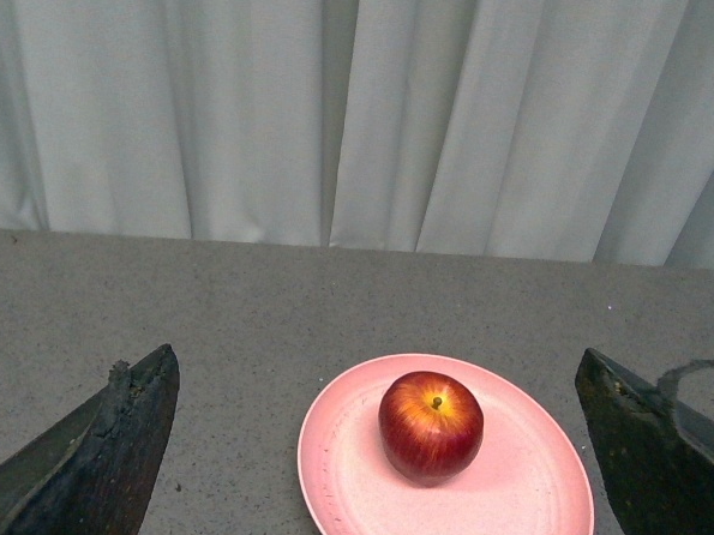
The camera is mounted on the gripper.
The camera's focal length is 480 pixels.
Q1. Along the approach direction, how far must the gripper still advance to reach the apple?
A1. Approx. 18 centimetres.

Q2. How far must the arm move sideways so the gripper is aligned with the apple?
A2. For the apple: 7 centimetres right.

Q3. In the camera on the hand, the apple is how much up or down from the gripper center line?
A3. A correction of 20 centimetres down.

